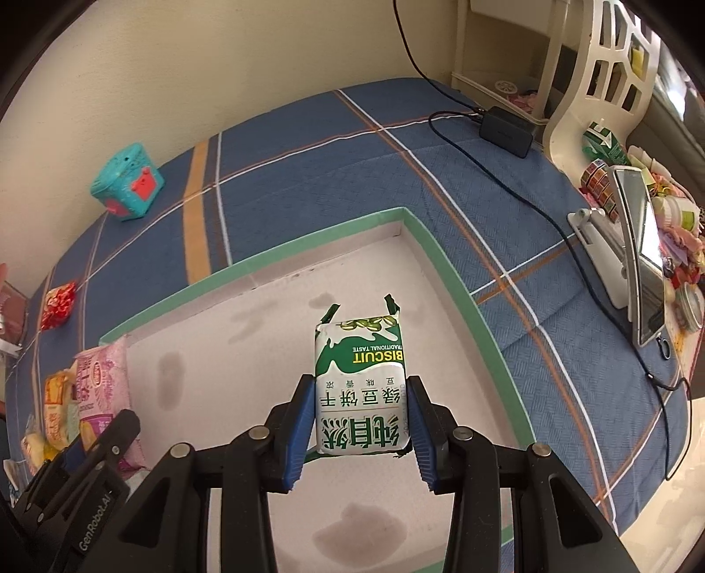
**Question:** If a tool sweeps the black adapter rightward in the camera image, does the black adapter get closer to the green-and-white biscuit packet at x=361, y=381?
(1) yes (2) no
**Answer:** 2

**Question:** Under the rule 'ignore the black adapter unless it is the nearer of it and the green-and-white biscuit packet at x=361, y=381 to the lens', is the black adapter ignored?
(1) no (2) yes
**Answer:** 2

**Question:** A robot ignoring depth compares the image sizes of the black adapter and the green-and-white biscuit packet at x=361, y=381. Would it overestimate or underestimate the true size of the black adapter relative to the green-and-white biscuit packet at x=361, y=381?
(1) overestimate (2) underestimate
**Answer:** 2

**Question:** Sorting the green-and-white biscuit packet at x=361, y=381 and the black adapter by pixel row counted from the top, smallest first, which ends up first in the list: the green-and-white biscuit packet at x=361, y=381 or the black adapter?
(1) the black adapter (2) the green-and-white biscuit packet
**Answer:** 1

**Question:** If a loop walks image rows from top to bottom, which of the green-and-white biscuit packet at x=361, y=381 or the black adapter does it hit last?
(1) the green-and-white biscuit packet (2) the black adapter
**Answer:** 1

**Question:** Which side of the black adapter, right or left in the image, would need padding to protect it from a sideways knock against the green-and-white biscuit packet at x=361, y=381?
(1) left (2) right
**Answer:** 1

